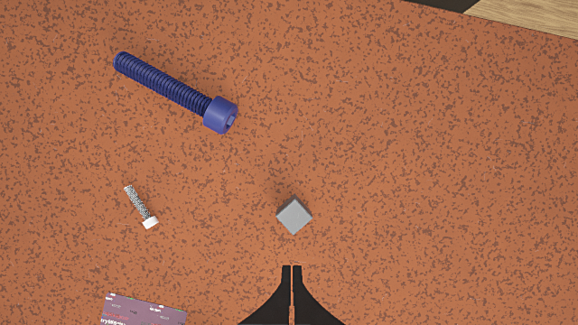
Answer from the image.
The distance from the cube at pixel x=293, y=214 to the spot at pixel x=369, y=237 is 0.09 m.
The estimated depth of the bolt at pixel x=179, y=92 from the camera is 0.22 m.
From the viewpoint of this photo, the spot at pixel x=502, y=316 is 0.26 m away.
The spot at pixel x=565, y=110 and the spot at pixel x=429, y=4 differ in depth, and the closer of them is the spot at pixel x=565, y=110.
